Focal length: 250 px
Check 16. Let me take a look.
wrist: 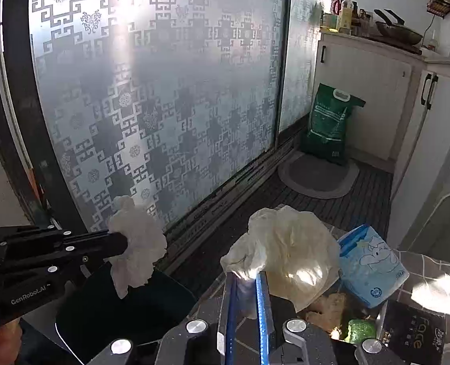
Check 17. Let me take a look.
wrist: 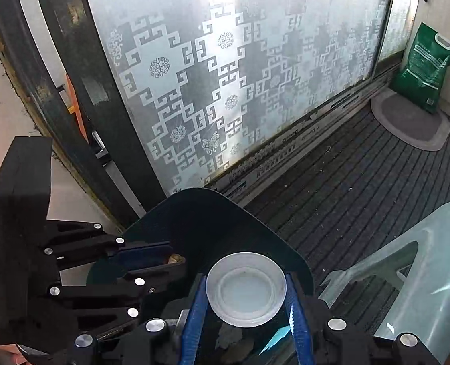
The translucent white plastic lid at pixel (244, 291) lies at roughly 10.9 cm from the camera.
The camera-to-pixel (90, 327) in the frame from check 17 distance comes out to 10.7 cm.
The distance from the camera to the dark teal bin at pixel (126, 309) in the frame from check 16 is 48.3 cm.
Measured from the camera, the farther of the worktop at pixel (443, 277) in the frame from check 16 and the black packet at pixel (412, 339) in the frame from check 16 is the worktop.
